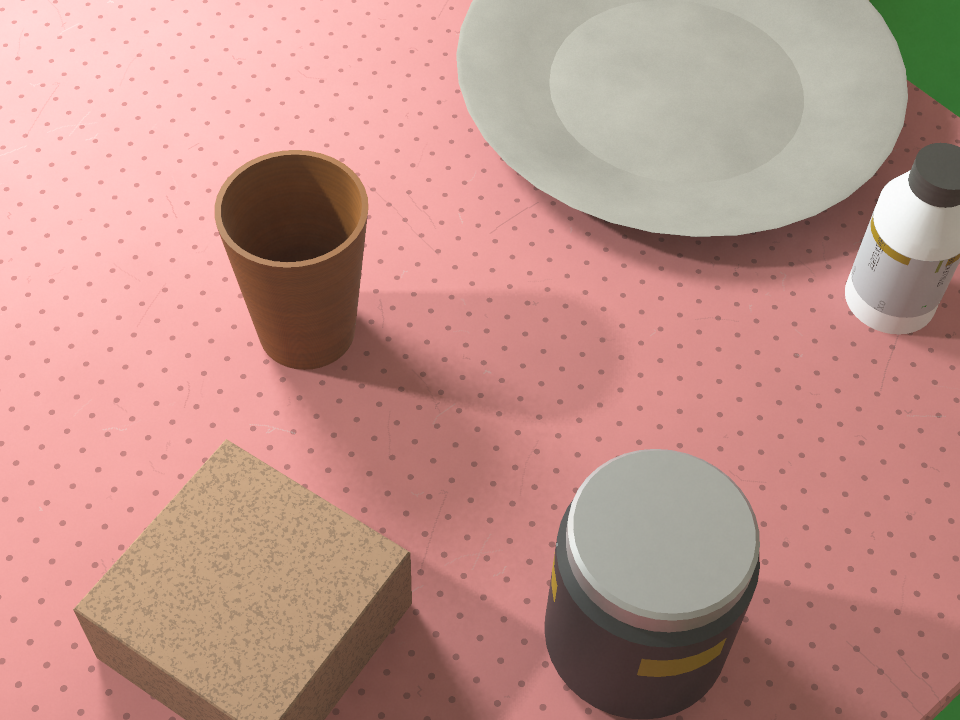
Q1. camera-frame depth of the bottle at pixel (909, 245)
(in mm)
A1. Approximately 706 millimeters.

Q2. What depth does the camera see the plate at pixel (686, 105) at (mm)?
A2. Approximately 847 millimeters.

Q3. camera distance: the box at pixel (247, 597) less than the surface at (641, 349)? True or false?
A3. True.

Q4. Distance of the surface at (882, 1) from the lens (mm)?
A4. Approximately 2274 millimeters.

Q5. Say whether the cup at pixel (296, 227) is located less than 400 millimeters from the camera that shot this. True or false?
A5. False.

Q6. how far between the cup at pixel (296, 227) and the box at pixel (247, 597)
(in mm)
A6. Approximately 204 millimeters.

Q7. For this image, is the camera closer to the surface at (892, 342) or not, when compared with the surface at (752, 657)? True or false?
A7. False.

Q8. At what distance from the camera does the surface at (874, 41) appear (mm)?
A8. Approximately 857 millimeters.

